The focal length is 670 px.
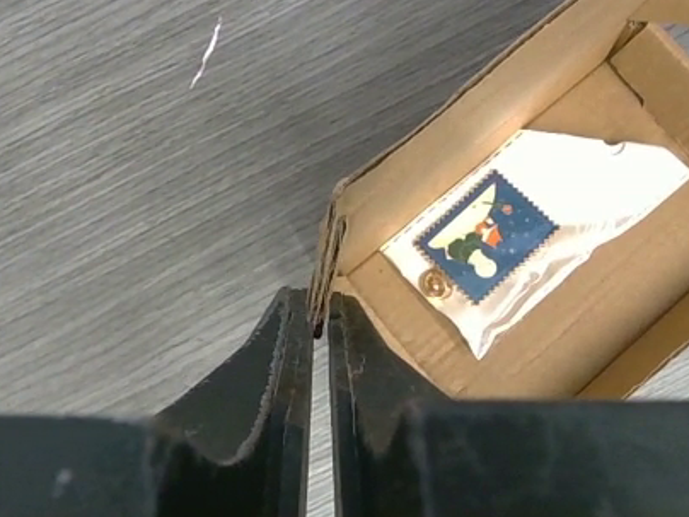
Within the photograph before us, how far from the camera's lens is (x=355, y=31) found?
0.749ft

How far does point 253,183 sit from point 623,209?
127mm

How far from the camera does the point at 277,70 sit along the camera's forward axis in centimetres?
22.8

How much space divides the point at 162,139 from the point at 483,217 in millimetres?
112

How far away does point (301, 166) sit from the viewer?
23.1 cm

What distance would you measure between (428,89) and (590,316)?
0.311 ft

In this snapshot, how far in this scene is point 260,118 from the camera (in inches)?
9.01

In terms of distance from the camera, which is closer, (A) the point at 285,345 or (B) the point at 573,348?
(A) the point at 285,345

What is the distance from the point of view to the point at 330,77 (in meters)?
0.229

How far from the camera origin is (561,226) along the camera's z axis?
0.226 metres

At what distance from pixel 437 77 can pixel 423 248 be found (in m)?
0.061

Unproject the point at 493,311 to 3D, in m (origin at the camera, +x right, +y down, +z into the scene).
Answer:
(0.049, 0.017, 0.224)

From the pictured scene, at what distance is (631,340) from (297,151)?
131 mm

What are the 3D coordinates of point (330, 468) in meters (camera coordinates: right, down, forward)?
(-0.005, 0.075, 0.243)

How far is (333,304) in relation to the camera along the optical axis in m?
0.134

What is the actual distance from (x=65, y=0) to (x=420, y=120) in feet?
0.419

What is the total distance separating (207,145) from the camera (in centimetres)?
22.8

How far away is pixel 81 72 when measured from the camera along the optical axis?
8.78 inches

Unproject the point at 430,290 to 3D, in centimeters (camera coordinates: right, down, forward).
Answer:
(2.8, 1.0, 22.2)

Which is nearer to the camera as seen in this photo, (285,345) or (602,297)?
(285,345)
